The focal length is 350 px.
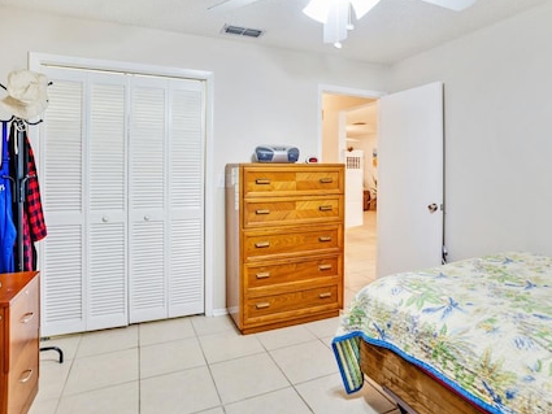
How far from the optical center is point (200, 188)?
10.1 ft

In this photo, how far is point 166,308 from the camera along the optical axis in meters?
3.08

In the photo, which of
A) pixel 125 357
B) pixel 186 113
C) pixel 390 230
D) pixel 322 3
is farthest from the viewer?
pixel 390 230

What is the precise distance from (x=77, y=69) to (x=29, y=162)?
2.84 feet

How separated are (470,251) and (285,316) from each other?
1.66 meters

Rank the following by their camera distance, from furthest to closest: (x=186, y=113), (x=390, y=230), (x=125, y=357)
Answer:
(x=390, y=230), (x=186, y=113), (x=125, y=357)

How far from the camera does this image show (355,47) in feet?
10.4

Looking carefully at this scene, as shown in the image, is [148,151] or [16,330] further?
[148,151]

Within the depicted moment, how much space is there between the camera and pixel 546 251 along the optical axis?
95.8 inches

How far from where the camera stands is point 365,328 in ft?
6.09

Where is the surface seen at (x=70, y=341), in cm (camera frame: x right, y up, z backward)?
(-152, -99, -274)

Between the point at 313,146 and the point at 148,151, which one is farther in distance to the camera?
the point at 313,146

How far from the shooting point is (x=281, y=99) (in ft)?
10.7

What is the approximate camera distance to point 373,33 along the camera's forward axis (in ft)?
9.26

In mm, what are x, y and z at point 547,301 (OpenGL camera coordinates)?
(1229, -422, -1580)

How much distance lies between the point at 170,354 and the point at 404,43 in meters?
3.21

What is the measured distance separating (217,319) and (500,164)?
8.69 feet

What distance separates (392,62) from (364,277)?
8.33ft

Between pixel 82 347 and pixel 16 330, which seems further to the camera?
pixel 82 347

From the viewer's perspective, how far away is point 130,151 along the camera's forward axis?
283 centimetres

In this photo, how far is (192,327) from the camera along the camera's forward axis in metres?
2.97

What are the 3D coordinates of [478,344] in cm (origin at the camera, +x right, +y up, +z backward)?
(76, -51, -133)

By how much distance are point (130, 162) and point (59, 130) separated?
0.54 m
